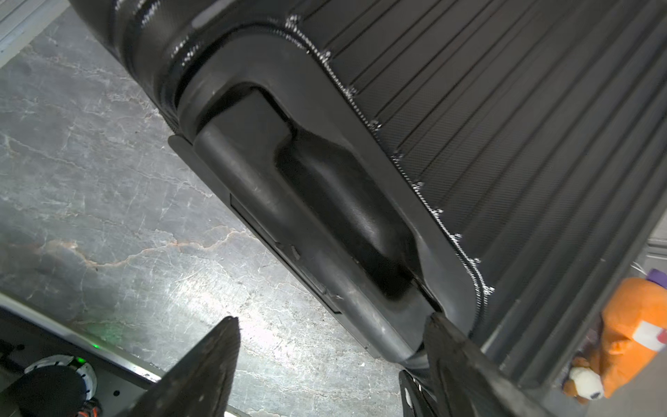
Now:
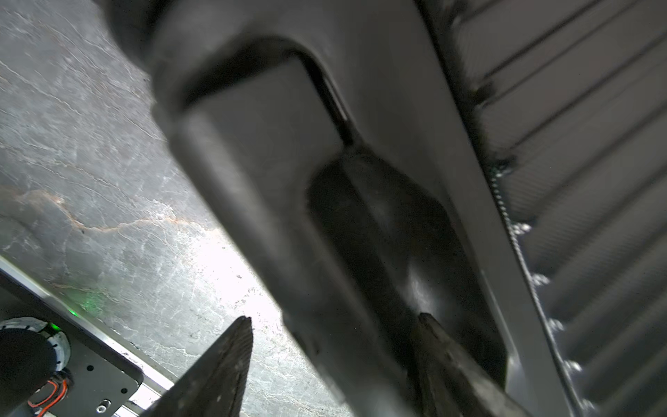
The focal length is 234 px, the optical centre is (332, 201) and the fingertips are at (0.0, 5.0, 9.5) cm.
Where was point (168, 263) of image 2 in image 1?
[175, 282]
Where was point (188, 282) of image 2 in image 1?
[195, 296]
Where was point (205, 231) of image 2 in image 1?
[204, 248]
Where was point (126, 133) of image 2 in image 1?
[126, 178]
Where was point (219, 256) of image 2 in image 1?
[219, 267]
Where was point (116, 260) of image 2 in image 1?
[129, 289]
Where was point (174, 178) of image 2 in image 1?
[171, 207]
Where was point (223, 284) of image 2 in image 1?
[227, 292]
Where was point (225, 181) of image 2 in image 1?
[228, 158]
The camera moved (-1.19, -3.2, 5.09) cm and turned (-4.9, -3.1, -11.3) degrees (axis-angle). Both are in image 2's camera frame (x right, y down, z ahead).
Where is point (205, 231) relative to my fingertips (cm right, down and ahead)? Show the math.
In image 1: (204, 248)
Lens distortion: small, but non-square pixels can throw off triangulation
Depth: about 25.6 cm
Right of the camera: about -13.9 cm
Down from the camera: about 3.1 cm
Offset = (right, down, depth) - fingertips = (-13.9, 3.1, 25.6) - (0.0, 5.0, 9.5) = (-13.9, -1.9, 16.1) cm
Between the fingers? no
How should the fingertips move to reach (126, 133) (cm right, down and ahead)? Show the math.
In image 1: (126, 178)
Lens distortion: small
With the camera's turn undone = (126, 178) rotated by (4.9, 3.1, 11.3) degrees = (154, 121)
Parallax in x = 154 - 126 = 28 px
Pixels from centre = 154 - 332 = -178 px
Depth = (focal length * move right - pixels from centre * move ahead) / parallax = (234 * (-1.19) - (-178) * 5.09) / 28 = (-278.46 - (-906.02)) / 28 = 627.56 / 28 = 22.4 cm
Right of the camera: about -19.8 cm
Down from the camera: about -6.2 cm
Offset = (right, down, depth) - fingertips = (-19.8, -6.2, 22.4) - (0.0, 5.0, 9.5) = (-19.8, -11.2, 12.9) cm
Between the fingers? no
